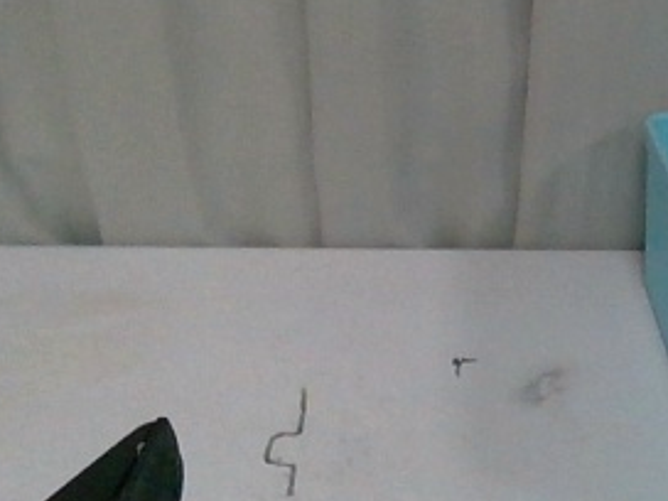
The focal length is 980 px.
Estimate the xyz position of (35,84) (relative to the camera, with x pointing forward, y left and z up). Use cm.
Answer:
(55.7, 16.0, 9.1)

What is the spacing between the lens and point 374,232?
593 millimetres

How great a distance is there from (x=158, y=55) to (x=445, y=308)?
204 mm

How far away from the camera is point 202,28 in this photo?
52.0cm

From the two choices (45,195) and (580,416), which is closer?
(580,416)

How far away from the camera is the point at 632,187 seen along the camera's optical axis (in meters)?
0.55

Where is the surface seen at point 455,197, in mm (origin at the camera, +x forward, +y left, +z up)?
(574, -72, 31)

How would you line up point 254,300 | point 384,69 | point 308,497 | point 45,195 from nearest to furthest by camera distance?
point 308,497
point 384,69
point 254,300
point 45,195

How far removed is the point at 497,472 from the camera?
17.33 inches

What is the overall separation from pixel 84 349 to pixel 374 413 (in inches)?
6.44

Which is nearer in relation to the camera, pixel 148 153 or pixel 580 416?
pixel 580 416

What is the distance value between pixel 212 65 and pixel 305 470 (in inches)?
8.67

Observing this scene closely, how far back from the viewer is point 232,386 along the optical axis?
1.658 ft

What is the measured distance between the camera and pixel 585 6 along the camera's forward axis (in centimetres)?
48.1

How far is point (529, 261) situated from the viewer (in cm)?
57.8

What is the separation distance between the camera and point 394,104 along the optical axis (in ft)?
1.75

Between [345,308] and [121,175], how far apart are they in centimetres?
15.0

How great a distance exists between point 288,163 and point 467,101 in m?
0.11

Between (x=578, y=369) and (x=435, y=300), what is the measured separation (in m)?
0.09

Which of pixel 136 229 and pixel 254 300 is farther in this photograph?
pixel 136 229

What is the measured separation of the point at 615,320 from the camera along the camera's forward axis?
0.53m

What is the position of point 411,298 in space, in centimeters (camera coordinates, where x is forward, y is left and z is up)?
(55.6, -4.5, -2.7)

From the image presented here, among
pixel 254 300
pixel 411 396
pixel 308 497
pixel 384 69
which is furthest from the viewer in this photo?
pixel 254 300
